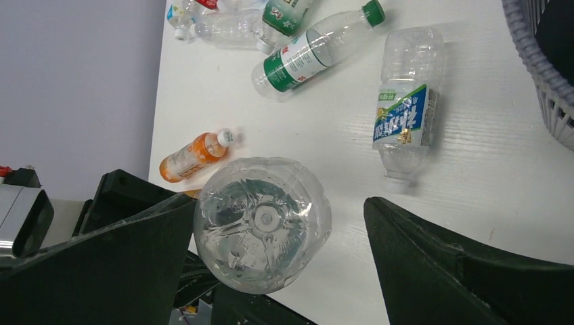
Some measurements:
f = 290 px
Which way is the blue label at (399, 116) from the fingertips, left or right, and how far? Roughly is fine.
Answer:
right by 14 cm
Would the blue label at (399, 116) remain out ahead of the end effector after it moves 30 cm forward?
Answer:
no
